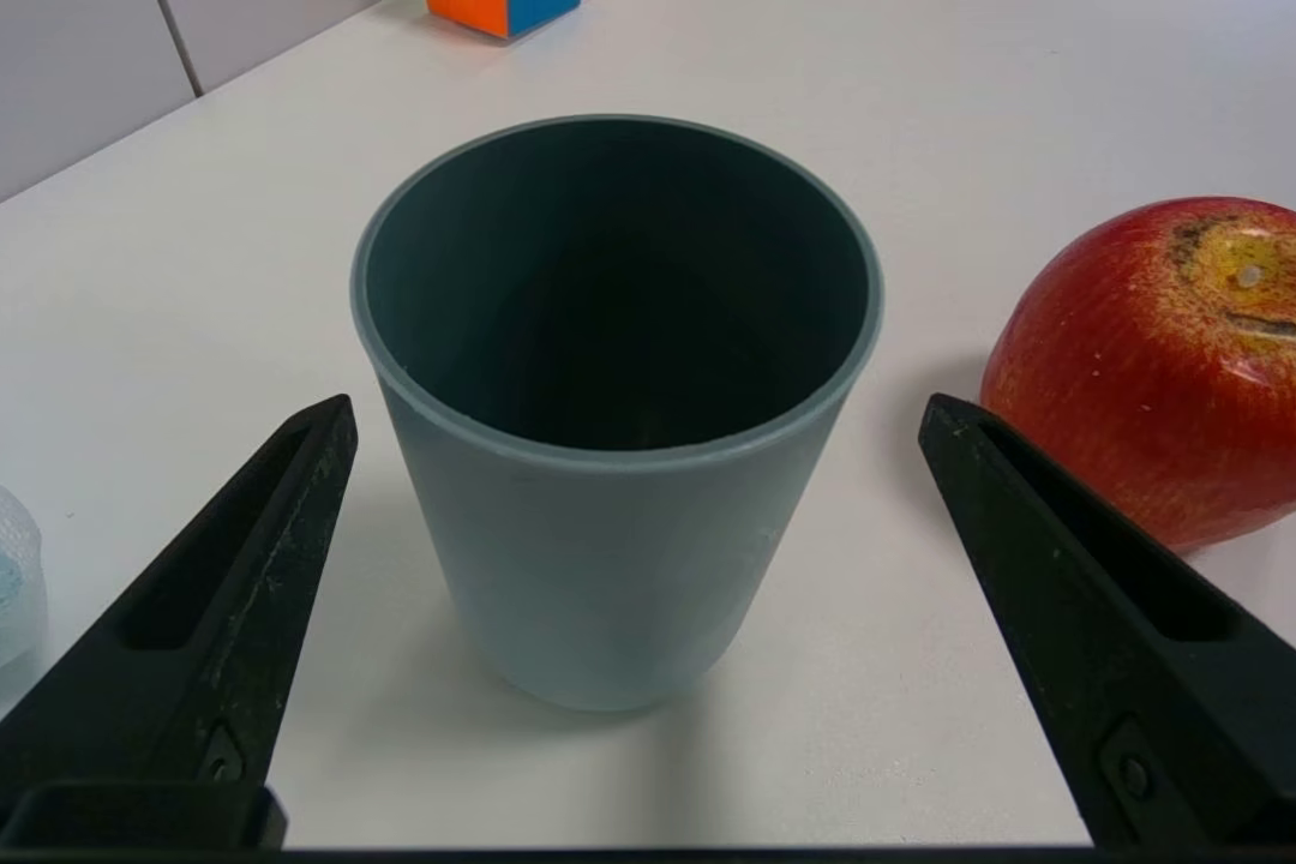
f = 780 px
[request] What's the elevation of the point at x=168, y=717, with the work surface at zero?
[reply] 10.3 centimeters.
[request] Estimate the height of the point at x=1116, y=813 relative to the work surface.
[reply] 8.4 centimeters.
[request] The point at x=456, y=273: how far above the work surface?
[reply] 8.5 centimeters.
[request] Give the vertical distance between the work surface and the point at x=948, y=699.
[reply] 0.0 centimeters.
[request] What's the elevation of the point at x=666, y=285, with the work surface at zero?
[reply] 7.4 centimeters.
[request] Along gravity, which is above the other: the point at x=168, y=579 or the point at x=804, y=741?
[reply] The point at x=168, y=579.
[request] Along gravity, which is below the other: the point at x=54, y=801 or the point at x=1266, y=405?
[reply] The point at x=1266, y=405.
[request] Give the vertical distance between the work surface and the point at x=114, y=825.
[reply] 10.7 centimeters.
